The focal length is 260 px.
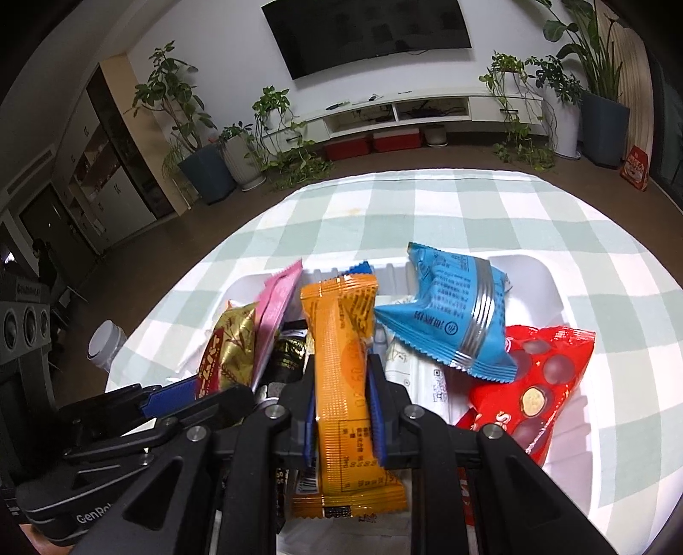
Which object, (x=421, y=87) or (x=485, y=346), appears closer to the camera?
(x=485, y=346)

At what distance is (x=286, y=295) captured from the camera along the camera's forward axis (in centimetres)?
18.2

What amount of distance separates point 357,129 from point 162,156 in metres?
2.08

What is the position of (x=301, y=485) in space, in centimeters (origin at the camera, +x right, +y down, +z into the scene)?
(-1.5, 6.9, 7.7)

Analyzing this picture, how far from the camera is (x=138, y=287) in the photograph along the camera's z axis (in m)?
1.67

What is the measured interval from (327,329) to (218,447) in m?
0.07

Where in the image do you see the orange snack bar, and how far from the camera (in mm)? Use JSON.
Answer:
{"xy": [344, 376], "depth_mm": 102}

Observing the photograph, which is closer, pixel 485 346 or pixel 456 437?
pixel 456 437

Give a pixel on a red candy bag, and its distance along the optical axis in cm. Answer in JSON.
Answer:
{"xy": [542, 376], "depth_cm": 9.2}

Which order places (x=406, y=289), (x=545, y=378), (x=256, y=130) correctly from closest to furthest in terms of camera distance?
1. (x=545, y=378)
2. (x=406, y=289)
3. (x=256, y=130)

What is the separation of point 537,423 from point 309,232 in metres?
0.29

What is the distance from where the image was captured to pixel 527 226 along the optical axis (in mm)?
210

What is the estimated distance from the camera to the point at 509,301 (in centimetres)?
17.0

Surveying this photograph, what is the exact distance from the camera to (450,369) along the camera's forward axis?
4.58 inches

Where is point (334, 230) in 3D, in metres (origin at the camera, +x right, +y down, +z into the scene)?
(-0.009, -0.074, 0.289)

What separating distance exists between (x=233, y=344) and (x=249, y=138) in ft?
7.03

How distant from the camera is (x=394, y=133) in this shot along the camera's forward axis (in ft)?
5.19

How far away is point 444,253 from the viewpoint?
138 mm

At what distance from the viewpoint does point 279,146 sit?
175.9cm

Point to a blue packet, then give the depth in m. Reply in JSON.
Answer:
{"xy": [448, 316], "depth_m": 0.110}
